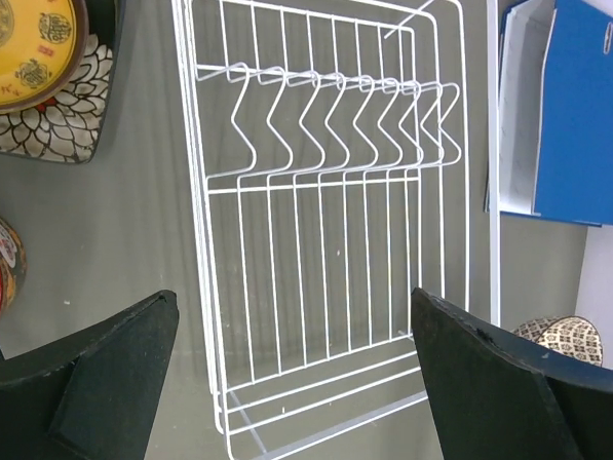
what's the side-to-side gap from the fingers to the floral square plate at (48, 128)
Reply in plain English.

The arm's lateral step to align the jaws with the floral square plate at (48, 128) is 19.1 cm left.

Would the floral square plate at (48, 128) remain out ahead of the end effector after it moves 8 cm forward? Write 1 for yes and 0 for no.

1

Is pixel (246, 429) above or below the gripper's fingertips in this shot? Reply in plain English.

Pixel (246, 429) appears below the gripper's fingertips in the shot.

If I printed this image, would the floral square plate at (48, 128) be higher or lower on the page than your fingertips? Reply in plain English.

In the image, the floral square plate at (48, 128) appears higher than the fingertips.

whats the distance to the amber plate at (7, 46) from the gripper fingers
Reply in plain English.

The amber plate at (7, 46) lies roughly 30.8 cm from the fingertips.

